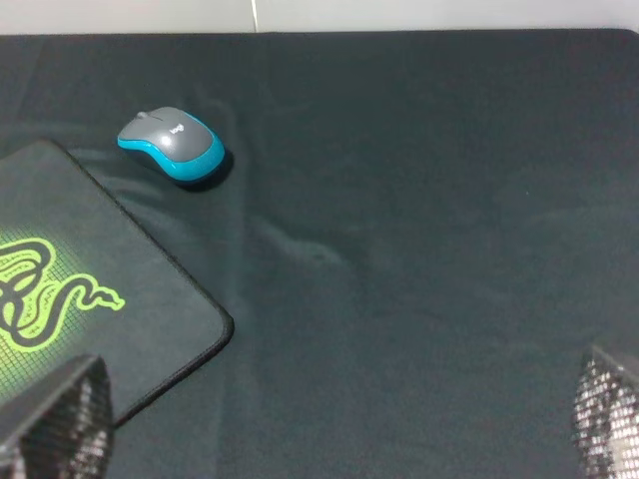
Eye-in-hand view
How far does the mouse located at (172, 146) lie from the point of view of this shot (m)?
It's 0.464 m away.
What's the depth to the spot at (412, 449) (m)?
About 0.346 m from the camera.
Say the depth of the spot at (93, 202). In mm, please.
The camera is 479 mm from the spot at (93, 202).
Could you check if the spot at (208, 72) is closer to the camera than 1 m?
Yes.
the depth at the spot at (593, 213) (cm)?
About 45.6 cm from the camera.
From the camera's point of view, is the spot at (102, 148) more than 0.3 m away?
Yes.
